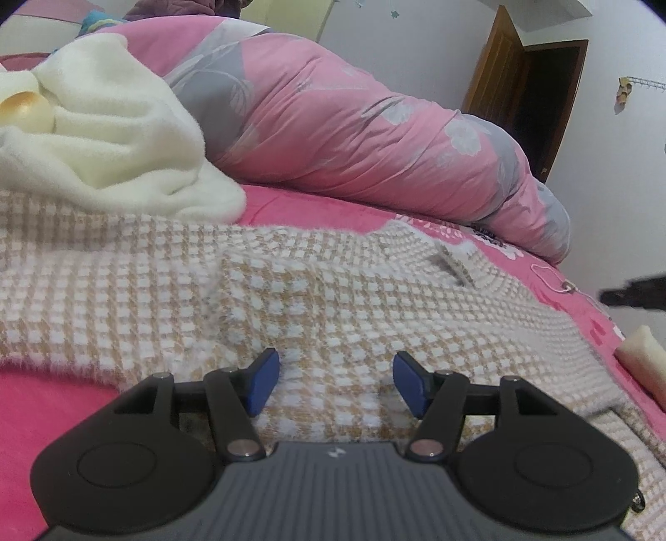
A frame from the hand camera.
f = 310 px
(1) checking depth order, the point at (246, 97) or the point at (267, 166) nearer the camera?
Solution: the point at (246, 97)
(2) Taking depth into account, what's the distance between the point at (578, 314) and the point at (331, 212) in millimetres?
Solution: roughly 501 mm
(3) Distance of the point at (578, 314) from camera < 200 mm?
Solution: no
(4) I want to know how far the point at (331, 212) is from the camera. Use millimetres.
Solution: roughly 437 mm
